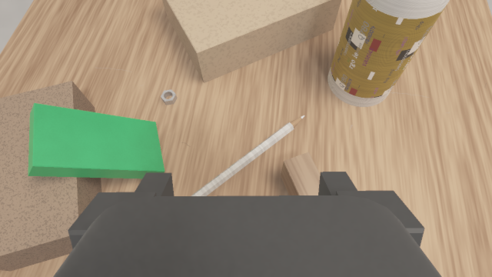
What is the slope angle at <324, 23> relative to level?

90 degrees.

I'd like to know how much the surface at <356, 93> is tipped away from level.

90 degrees.

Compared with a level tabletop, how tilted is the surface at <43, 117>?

42 degrees.

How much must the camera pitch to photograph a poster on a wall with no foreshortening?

63 degrees.

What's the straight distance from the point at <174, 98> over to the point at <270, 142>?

0.10 m.

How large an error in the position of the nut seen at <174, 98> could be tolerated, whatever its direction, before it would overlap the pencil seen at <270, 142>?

0.09 m.

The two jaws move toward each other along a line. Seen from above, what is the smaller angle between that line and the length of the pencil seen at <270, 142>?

39 degrees.

